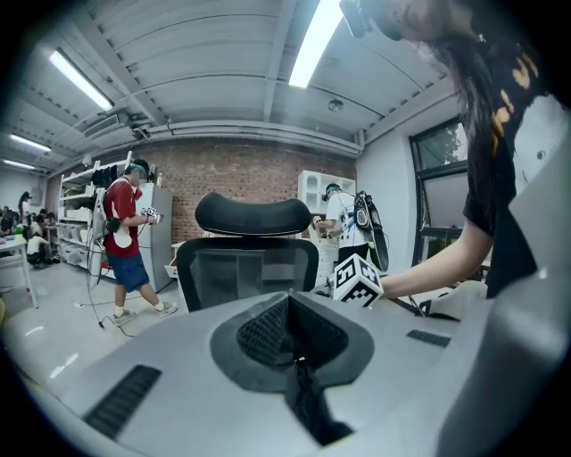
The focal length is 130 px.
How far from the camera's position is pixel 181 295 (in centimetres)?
139.9

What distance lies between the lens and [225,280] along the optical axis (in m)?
0.436

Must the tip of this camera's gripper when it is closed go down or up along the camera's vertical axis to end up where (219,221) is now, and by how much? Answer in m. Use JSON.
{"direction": "up", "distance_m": 0.070}

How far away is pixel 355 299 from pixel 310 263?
0.347 m

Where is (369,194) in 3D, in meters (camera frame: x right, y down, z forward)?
(1.533, -0.612, 2.208)

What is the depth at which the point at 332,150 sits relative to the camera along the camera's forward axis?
7.621ft

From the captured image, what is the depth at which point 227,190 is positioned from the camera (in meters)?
2.045

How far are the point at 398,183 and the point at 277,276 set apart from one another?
2211 millimetres

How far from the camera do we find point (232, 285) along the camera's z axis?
17.47 inches

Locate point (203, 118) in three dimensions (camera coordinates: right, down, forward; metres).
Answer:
(-1.472, -1.954, 1.787)

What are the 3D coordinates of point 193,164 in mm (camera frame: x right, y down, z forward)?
(-1578, -1066, 1897)

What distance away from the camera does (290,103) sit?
1626 mm

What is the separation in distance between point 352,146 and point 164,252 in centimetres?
357.3

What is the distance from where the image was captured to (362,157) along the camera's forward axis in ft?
7.607

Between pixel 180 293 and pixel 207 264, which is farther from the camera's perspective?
pixel 180 293

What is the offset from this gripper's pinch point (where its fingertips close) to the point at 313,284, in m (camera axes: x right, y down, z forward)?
(0.105, 0.182, 0.416)

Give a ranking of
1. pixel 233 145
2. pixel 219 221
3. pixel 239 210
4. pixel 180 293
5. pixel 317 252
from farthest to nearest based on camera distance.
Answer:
1. pixel 233 145
2. pixel 180 293
3. pixel 317 252
4. pixel 239 210
5. pixel 219 221

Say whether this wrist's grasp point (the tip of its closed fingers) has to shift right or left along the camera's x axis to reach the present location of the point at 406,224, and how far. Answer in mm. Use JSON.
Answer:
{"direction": "right", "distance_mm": 1669}

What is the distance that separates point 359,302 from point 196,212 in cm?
43.5

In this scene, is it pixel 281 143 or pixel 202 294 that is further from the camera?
pixel 281 143

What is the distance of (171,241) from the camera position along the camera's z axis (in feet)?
6.086

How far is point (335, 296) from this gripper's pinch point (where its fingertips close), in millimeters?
139

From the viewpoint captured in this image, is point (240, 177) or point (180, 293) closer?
point (180, 293)

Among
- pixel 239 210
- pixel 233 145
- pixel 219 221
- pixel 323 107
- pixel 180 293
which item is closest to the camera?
pixel 219 221

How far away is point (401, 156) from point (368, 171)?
2.396ft

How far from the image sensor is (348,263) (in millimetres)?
244

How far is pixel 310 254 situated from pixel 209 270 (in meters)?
0.389
